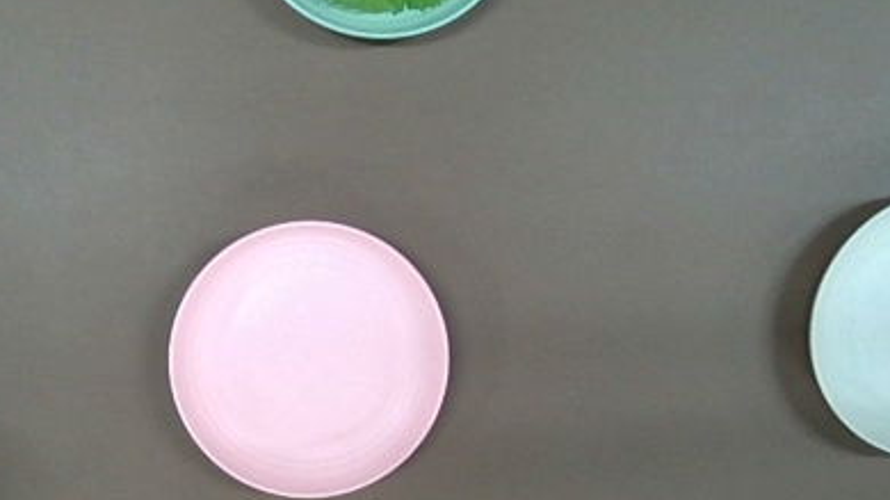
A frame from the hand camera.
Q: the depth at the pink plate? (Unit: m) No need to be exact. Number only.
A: 0.65
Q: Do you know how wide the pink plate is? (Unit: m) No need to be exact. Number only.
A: 0.20
